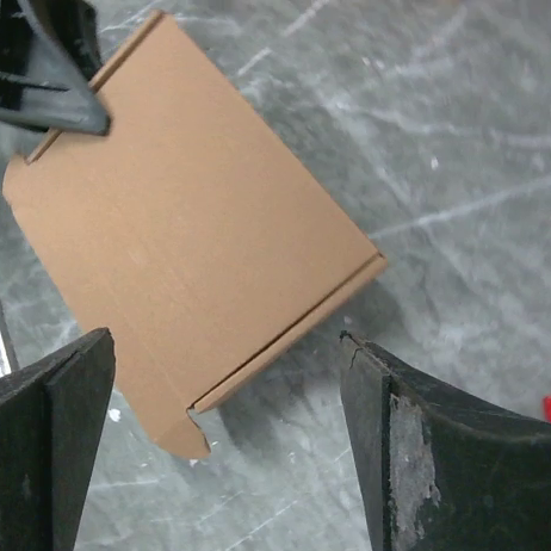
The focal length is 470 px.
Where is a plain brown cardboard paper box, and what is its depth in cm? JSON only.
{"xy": [183, 233], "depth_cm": 26.5}
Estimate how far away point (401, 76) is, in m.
0.306
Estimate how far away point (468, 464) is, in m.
0.057
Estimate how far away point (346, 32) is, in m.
0.332
